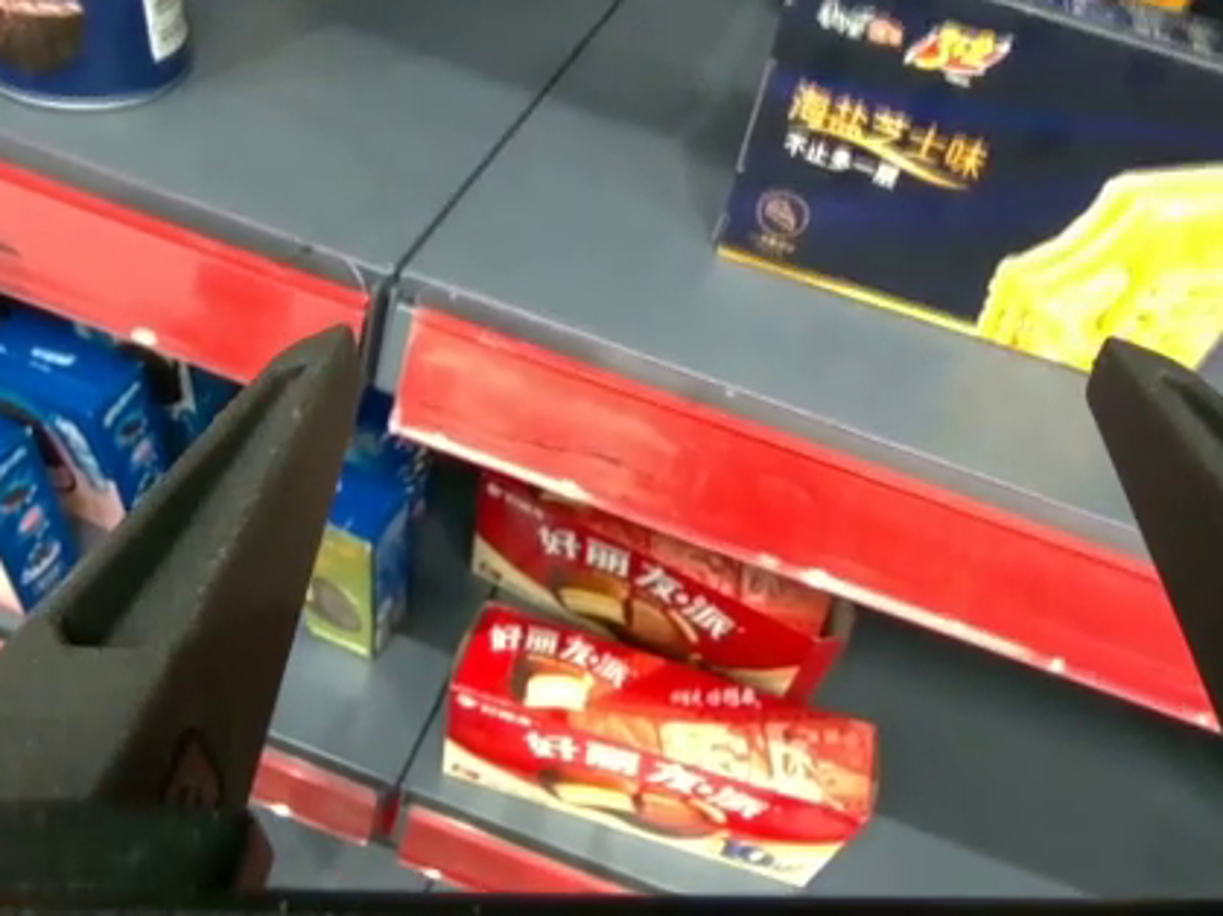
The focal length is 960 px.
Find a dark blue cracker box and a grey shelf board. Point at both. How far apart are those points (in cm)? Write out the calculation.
Dark blue cracker box: at (62, 380), depth ≈ 59.0 cm
Grey shelf board: at (398, 1), depth ≈ 40.7 cm
Difference in the image plane ≈ 30.4 cm
Depth difference = 59.0 - 40.7 = 18.3 cm
Straight-line distance = √(difference in the image plane² + depth difference²) = √(30.4² + 18.3²) = 35.5 cm
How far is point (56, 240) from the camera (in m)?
0.303
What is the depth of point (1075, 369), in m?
0.332
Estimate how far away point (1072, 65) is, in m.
0.268
